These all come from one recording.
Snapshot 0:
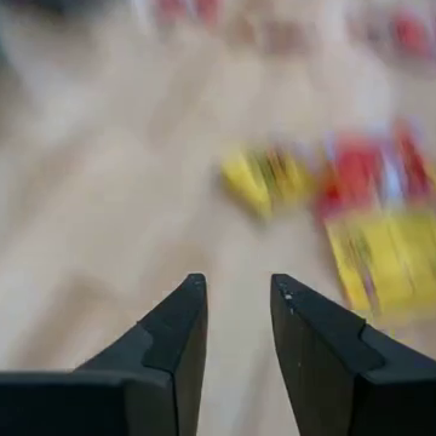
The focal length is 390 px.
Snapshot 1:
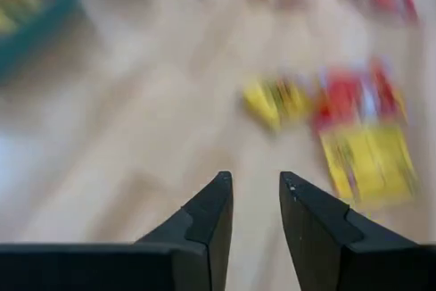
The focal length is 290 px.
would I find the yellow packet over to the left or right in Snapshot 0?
Right.
